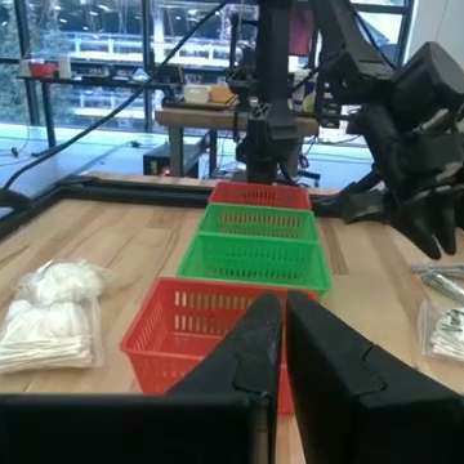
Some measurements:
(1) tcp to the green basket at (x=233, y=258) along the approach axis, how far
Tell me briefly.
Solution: 375 mm in the pointing direction.
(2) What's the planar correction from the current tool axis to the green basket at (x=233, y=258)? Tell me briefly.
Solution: Go 30 mm to the left and 145 mm down.
